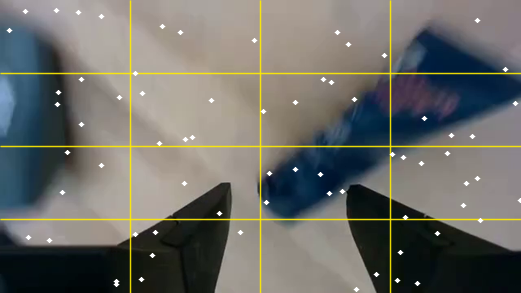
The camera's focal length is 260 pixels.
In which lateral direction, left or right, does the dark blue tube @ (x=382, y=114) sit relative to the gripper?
right
